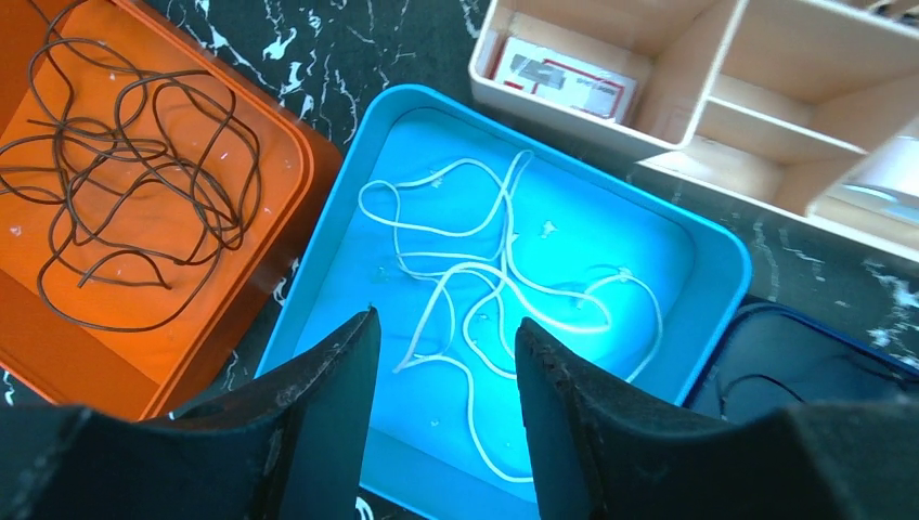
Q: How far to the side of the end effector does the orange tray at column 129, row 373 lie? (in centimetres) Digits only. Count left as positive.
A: +19
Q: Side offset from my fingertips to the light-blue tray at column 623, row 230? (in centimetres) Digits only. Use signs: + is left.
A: -10
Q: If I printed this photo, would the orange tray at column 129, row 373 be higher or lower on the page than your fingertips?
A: Lower
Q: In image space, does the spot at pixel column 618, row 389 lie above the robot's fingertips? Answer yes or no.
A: No
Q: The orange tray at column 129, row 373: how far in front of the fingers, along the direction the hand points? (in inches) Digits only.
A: 2
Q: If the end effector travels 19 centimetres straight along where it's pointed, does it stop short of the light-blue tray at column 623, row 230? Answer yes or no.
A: No
